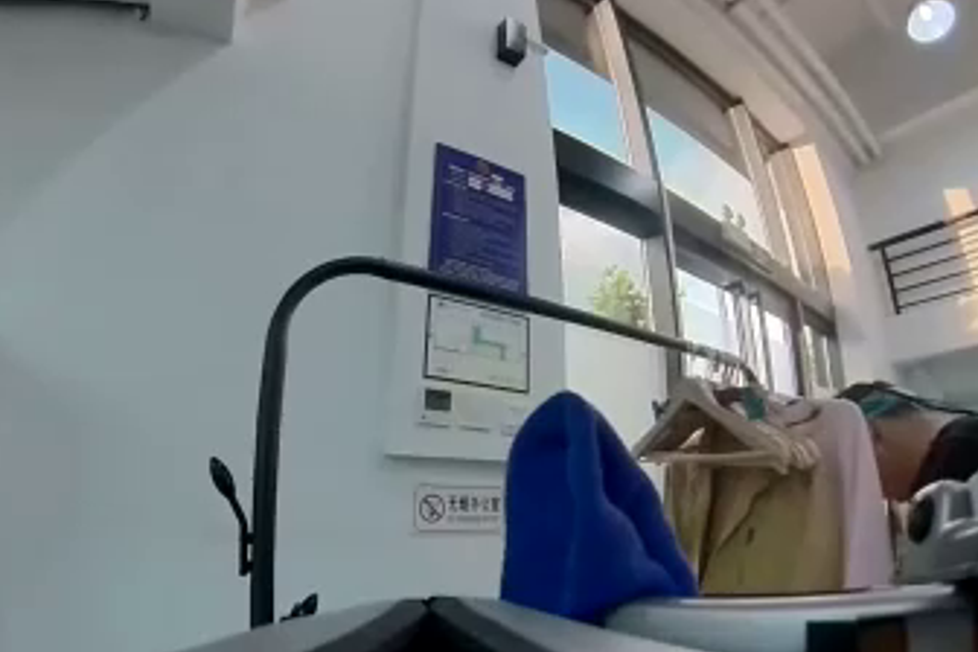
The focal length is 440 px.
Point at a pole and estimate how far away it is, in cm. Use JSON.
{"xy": [272, 440], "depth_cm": 43.5}
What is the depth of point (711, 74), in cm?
295.1
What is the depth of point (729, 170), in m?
2.882
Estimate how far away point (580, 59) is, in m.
2.320
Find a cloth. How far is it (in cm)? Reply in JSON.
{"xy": [583, 513], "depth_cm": 12.5}
